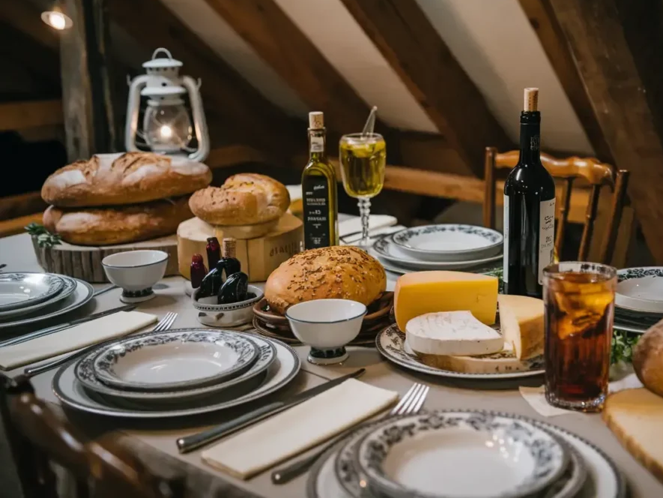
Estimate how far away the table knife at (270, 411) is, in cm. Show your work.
Edge pixels: (176, 445), (364, 373)
Physical span parallel to the image plane ≈ 24.4 cm
Apparent span = √((364 − 176)² + (445 − 373)²) = 201 px
Focal length ≈ 790 px
Distance = focal length × physical span ÷ apparent span = 790 × 24.4 ÷ 201 = 95.9 cm
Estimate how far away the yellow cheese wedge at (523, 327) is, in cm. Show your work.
Edge pixels: (520, 295), (520, 360)
Physical span parallel to the image plane ≈ 9.0 cm
Apparent span = 360 − 295 = 65 px
Distance = focal length × physical span ÷ apparent span = 790 × 9.0 ÷ 65 = 109.4 cm
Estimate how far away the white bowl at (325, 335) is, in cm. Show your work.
Edge pixels: (285, 313), (366, 313)
Physical span parallel to the image plane ≈ 12.0 cm
Apparent span = 366 − 285 = 81 px
Distance = focal length × physical span ÷ apparent span = 790 × 12.0 ÷ 81 = 117.0 cm
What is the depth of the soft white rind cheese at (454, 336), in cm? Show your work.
Edge pixels: (405, 334), (500, 334)
Physical span parallel to the image plane ≈ 13.4 cm
Apparent span = 500 − 405 = 95 px
Distance = focal length × physical span ÷ apparent span = 790 × 13.4 ÷ 95 = 111.4 cm
